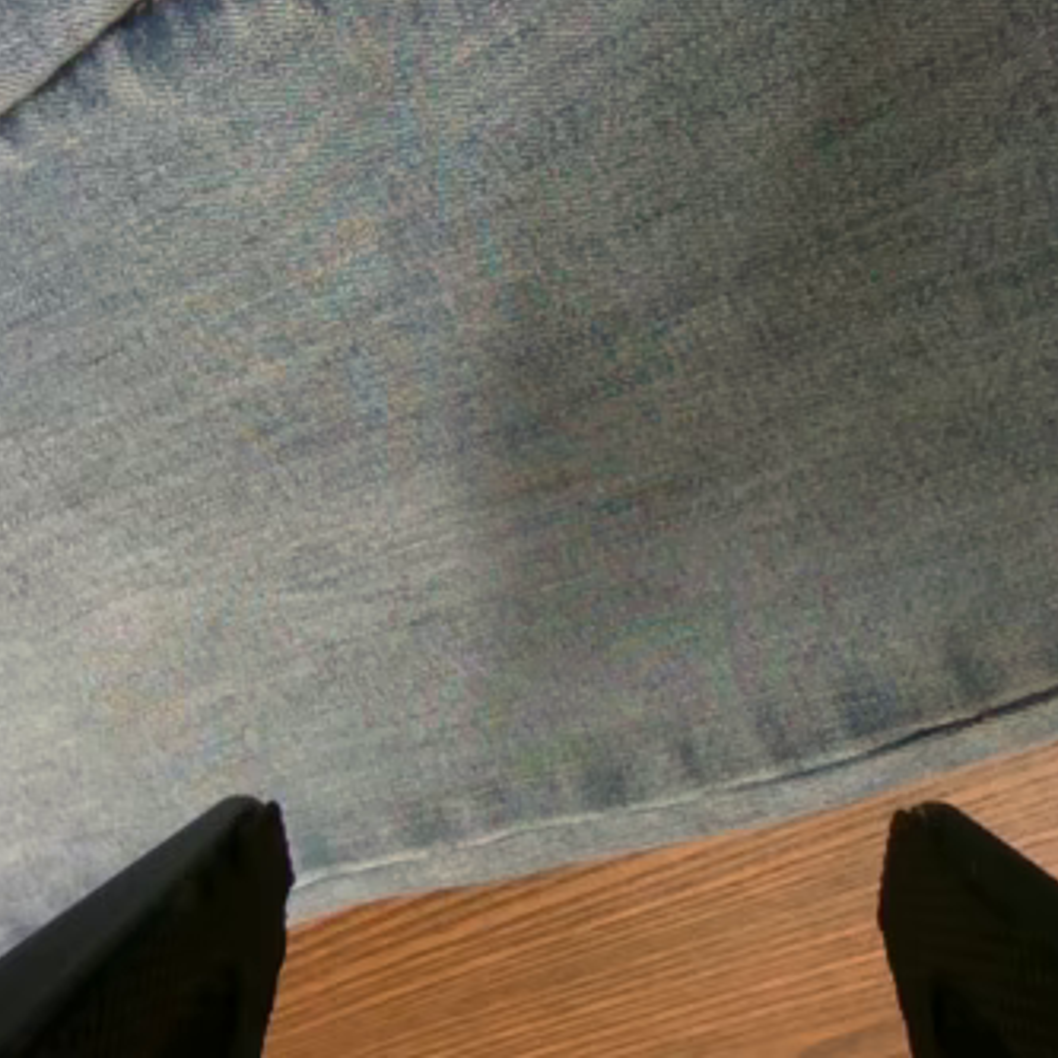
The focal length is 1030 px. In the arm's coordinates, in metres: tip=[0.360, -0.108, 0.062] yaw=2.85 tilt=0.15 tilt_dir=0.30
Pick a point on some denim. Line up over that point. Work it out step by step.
Denim: pixel (579, 386)
Going straight down, the gripper lands at: (639, 494)
Offset right in the picture ≈ -0.009 m
Offset up in the picture ≈ 0.017 m
Picture right, in the arm's axes = (cos(yaw), sin(yaw)) = (cos(2.85), sin(2.85)) = (-0.958, 0.287)
Picture up, in the arm's axes = (-sin(yaw), cos(yaw)) = (-0.287, -0.958)
Move = offset right × picture right + offset up × picture up = -0.009 × (-0.958, 0.287) + 0.017 × (-0.287, -0.958) = (0.004, -0.019) m
Goal = tip + move = (0.360, -0.108) + (0.004, -0.019) = (0.364, -0.127) m
Distance to move = √(0.004² + (-0.019)²) = 0.019 m
Already lined up (within 0.02 m)? 0.019 < 0.02, so yes
